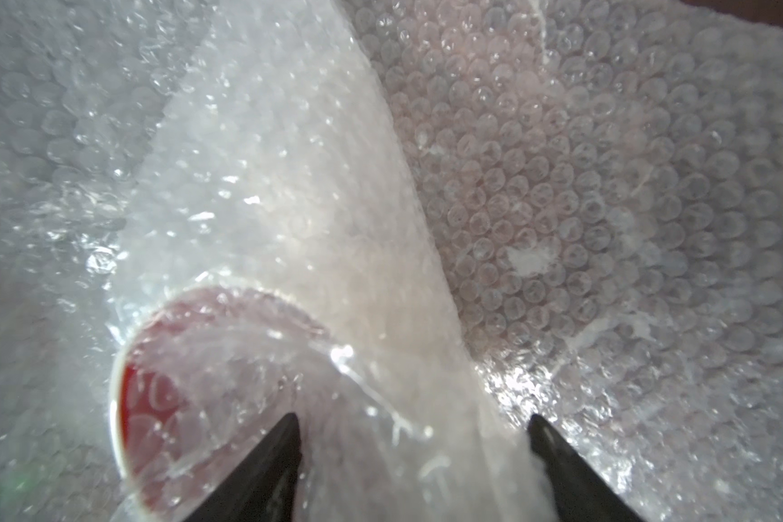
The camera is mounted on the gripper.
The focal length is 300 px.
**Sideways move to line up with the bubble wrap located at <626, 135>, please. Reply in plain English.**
Compared with the fingertips, the bubble wrap located at <626, 135> sits off to the side by 8.6 cm to the right.

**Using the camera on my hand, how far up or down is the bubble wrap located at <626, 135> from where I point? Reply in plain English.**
For the arm to point straight at the bubble wrap located at <626, 135>, its up/down shift in the gripper's own frame is 7.3 cm up.

